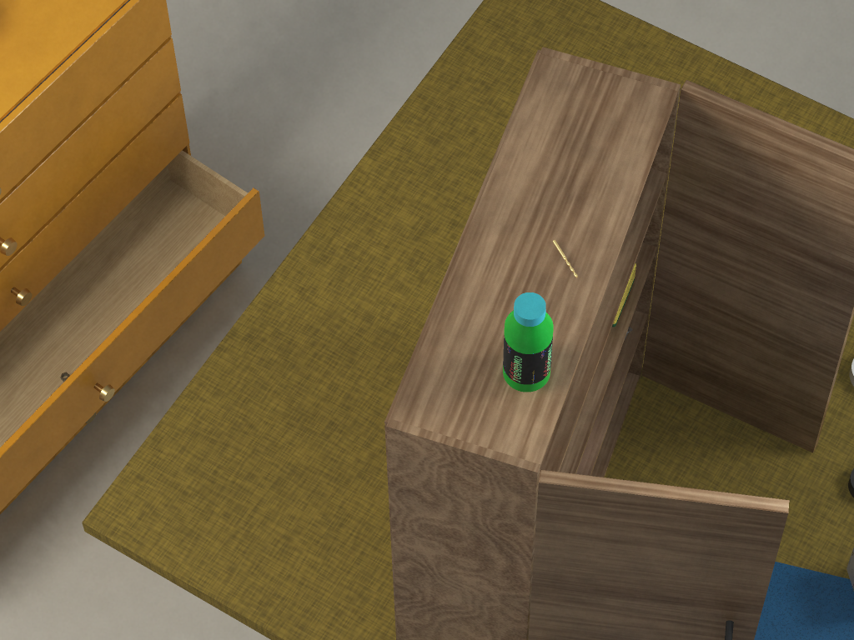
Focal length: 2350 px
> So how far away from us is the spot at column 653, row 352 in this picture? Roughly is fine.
2.9 m
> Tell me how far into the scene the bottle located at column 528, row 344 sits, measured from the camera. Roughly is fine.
2.2 m
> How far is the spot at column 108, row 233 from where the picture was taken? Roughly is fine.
3.8 m
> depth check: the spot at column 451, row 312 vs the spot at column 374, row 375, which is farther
The spot at column 374, row 375
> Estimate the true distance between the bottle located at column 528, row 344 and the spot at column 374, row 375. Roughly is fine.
0.8 m
